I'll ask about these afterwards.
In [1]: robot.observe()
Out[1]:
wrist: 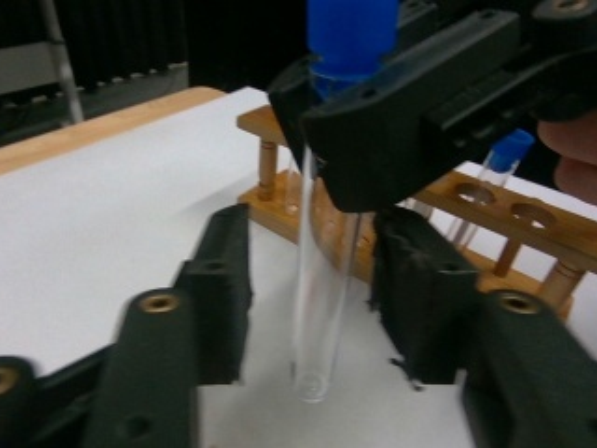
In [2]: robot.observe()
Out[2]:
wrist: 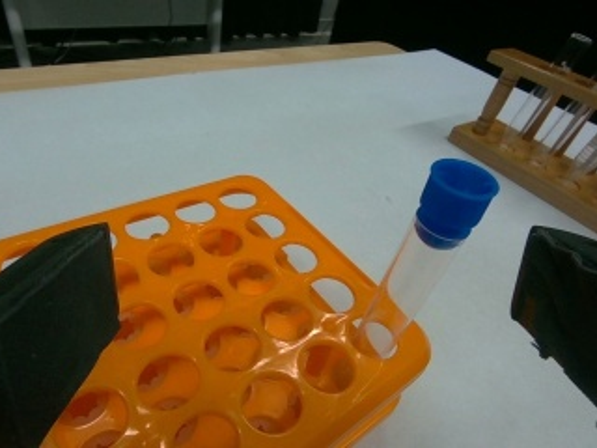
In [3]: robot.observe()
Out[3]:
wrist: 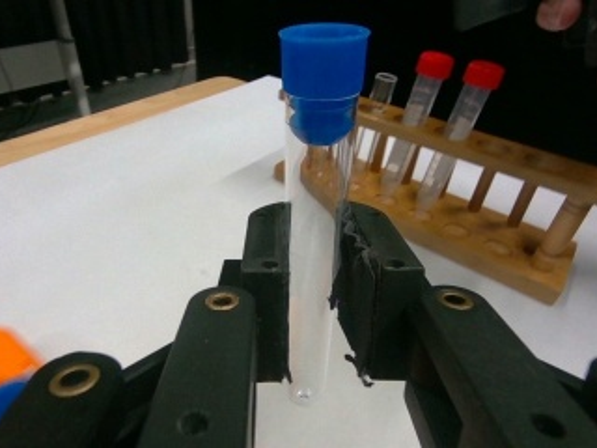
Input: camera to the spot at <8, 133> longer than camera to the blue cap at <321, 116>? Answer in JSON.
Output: {"estimate": true}
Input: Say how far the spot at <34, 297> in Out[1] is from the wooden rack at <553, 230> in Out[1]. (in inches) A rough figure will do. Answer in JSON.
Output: {"estimate_in": 12}
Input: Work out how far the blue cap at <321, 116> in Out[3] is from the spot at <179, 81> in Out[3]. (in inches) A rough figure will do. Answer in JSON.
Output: {"estimate_in": 99}
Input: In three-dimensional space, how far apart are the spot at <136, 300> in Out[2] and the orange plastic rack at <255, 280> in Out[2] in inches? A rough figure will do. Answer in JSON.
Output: {"estimate_in": 2}
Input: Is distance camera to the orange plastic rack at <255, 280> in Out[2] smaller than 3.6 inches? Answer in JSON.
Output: {"estimate": false}
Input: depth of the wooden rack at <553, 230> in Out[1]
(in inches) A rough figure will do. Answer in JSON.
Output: {"estimate_in": 8}
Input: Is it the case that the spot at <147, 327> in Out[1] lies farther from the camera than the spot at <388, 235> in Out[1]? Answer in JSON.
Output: {"estimate": false}
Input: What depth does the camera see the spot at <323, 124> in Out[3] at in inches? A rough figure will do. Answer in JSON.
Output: {"estimate_in": 3}
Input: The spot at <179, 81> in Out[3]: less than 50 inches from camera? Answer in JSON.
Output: {"estimate": false}
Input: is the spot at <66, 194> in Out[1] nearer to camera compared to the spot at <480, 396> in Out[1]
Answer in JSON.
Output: {"estimate": false}
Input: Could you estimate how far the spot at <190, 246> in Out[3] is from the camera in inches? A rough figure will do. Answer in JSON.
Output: {"estimate_in": 12}
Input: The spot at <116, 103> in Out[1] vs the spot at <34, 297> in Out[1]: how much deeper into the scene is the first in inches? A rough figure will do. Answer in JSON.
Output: {"estimate_in": 70}
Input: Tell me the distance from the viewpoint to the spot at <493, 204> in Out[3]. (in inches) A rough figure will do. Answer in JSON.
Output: {"estimate_in": 15}
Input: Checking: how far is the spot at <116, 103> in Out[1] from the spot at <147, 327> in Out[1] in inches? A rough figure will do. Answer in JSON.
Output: {"estimate_in": 88}
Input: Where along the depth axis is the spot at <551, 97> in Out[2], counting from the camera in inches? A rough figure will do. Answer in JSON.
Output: {"estimate_in": 14}
